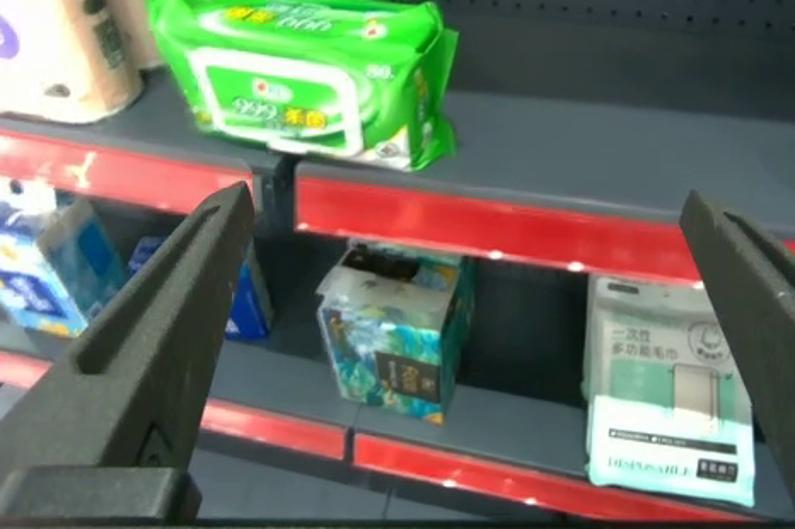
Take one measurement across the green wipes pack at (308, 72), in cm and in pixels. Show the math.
True span ≈ 19.1 cm
Edges: (161, 53), (444, 90)
Span in pixels = √((444 − 161)² + (90 − 53)²) = 285 px
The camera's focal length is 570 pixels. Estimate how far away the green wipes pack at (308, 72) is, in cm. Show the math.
Depth = focal length × true span ÷ span in pixels = 570 × 19.1 ÷ 285 = 38.2 cm
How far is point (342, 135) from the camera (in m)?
0.38
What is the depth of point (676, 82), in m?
0.50
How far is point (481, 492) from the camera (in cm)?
65.0
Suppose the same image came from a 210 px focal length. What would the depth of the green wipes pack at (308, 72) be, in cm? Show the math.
Depth = focal length × true span ÷ span in pixels = 210 × 19.1 ÷ 285 = 14.1 cm
